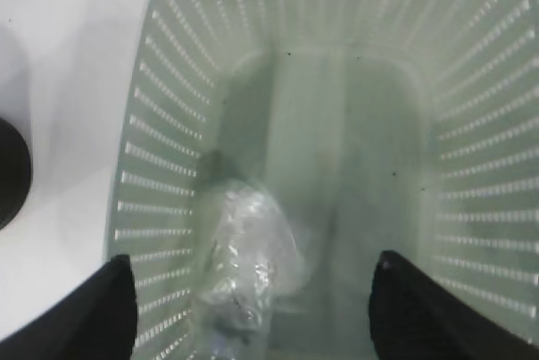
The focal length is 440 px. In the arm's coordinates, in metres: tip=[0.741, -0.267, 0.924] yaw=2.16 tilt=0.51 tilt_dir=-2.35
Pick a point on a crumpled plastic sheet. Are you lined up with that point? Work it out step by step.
Crumpled plastic sheet: at (246, 259)
Spot straight below the gripper: (270, 235)
Error right in the picture: about -0.012 m
Error up in the picture: about -0.013 m
Picture right, in the arm's axes = (cos(yaw), sin(yaw)) = (cos(2.16), sin(2.16)) = (-0.556, 0.831)
Picture up, in the arm's axes = (-sin(yaw), cos(yaw)) = (-0.831, -0.556)
Move = error right * picture right + error up * picture up = -0.012 * (-0.556, 0.831) + (-0.013) * (-0.831, -0.556) = (0.017, -0.003) m
Goal = tip + move = (0.741, -0.267) + (0.017, -0.003) = (0.758, -0.270) m
Length of the move = sqrt(0.017^2 + (-0.003)^2) = 0.017 m
Lined up (within 0.02 m)? 0.017 < 0.02, so yes
